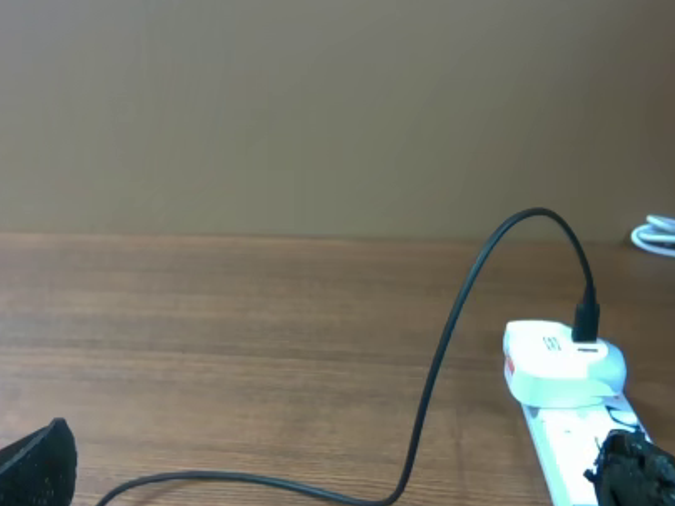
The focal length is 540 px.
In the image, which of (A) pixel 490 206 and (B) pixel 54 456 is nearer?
(B) pixel 54 456

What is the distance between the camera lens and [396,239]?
63.7 centimetres

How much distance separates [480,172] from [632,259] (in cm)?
18.9

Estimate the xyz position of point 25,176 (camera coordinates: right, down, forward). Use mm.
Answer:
(-364, -90, 630)

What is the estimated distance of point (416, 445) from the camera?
319 mm

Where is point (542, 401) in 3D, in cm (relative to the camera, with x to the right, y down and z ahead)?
(12.7, 9.2, 33.5)

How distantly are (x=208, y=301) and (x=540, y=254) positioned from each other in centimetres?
36.0

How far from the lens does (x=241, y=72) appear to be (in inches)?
22.34

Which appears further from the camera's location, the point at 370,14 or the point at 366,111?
the point at 366,111

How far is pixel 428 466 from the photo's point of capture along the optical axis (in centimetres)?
32.9

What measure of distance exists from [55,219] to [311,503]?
1.677 feet

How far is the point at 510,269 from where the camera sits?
0.565 metres

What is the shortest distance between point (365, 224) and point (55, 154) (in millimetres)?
363

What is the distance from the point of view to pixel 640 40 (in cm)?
53.5

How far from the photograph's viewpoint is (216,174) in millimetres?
619

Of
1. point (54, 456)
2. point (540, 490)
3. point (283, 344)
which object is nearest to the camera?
point (54, 456)

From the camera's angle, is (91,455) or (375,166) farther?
(375,166)

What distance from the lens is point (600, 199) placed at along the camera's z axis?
0.610 m

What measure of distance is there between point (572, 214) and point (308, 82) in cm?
33.2

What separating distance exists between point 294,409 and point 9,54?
1.612 ft

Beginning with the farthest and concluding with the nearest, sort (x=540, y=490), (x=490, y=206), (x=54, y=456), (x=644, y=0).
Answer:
(x=490, y=206)
(x=644, y=0)
(x=540, y=490)
(x=54, y=456)

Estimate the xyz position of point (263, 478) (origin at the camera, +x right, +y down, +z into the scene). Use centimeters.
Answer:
(-4.4, 13.4, 32.0)

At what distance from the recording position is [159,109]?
58.9 cm
